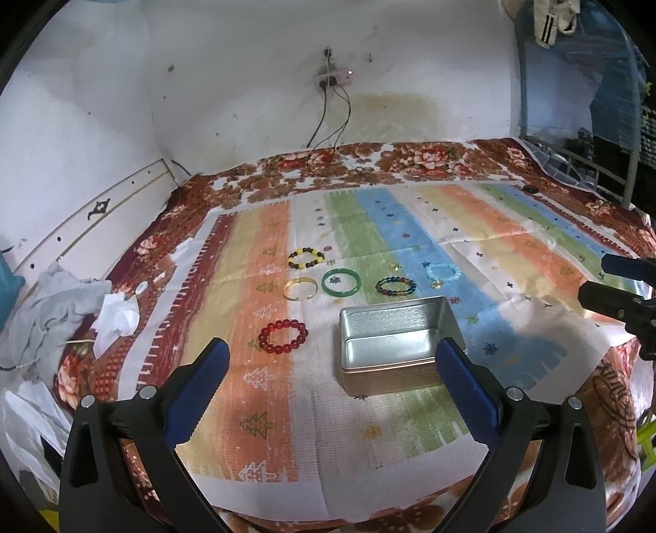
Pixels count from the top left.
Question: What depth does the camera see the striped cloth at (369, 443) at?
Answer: 22.8 centimeters

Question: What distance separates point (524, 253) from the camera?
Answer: 48.1 centimeters

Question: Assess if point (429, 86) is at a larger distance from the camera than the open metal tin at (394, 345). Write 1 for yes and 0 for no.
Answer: 1

